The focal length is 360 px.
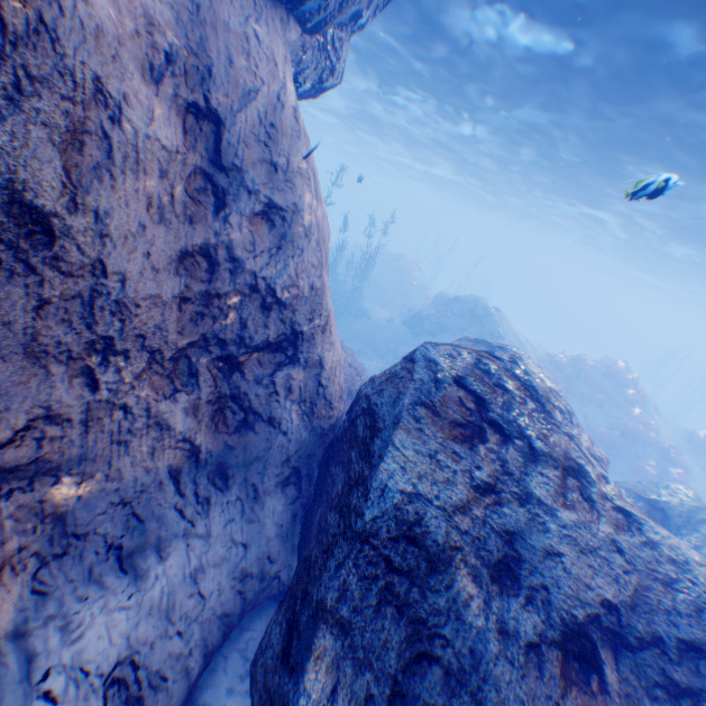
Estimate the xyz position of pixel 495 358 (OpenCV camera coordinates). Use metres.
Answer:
(2.27, 0.09, 5.73)

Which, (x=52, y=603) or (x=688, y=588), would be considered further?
(x=688, y=588)

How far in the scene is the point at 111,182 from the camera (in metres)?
3.20

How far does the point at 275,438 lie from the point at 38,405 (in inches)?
112

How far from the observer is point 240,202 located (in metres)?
4.62

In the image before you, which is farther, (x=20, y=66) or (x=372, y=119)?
(x=372, y=119)

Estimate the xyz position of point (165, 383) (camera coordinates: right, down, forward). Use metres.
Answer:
(-2.21, 0.36, 4.22)

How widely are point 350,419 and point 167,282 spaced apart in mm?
2988

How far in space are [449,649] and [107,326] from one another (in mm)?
4437

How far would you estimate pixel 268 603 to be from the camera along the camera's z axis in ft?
17.0

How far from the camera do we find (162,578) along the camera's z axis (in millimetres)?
4006

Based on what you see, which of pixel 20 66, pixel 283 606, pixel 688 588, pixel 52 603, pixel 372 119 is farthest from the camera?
pixel 372 119

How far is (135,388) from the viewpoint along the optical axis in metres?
3.82

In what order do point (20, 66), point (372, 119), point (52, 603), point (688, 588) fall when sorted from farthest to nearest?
point (372, 119)
point (688, 588)
point (52, 603)
point (20, 66)

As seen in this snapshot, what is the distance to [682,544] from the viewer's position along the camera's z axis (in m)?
5.13

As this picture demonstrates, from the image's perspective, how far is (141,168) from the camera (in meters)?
3.45

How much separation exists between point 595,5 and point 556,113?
6145mm

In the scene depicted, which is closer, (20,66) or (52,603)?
(20,66)

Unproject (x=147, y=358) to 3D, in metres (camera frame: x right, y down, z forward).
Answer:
(-2.23, 0.06, 3.89)

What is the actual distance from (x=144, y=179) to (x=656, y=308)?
98673mm

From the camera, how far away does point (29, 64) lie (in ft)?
8.16

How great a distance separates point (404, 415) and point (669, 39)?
10.8 meters

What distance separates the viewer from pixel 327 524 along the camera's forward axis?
3.95m
